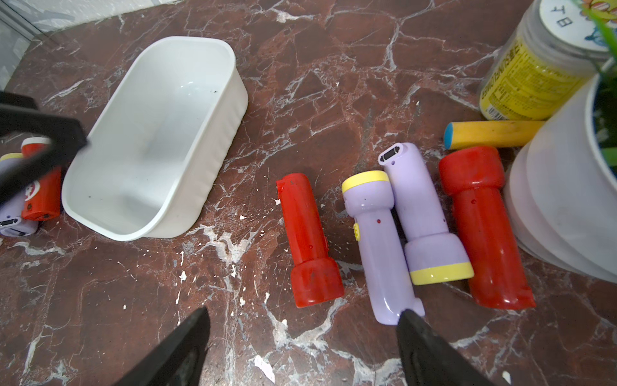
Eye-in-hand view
Looking through the camera, which side of the red flashlight near (316, 275) does the lavender flashlight near (438, 260) sit on, left or right?
=> right
Would light from a torch held at the lavender flashlight near (438, 260) have to travel left or right across the picture to reach the red flashlight near (316, 275)?
=> left
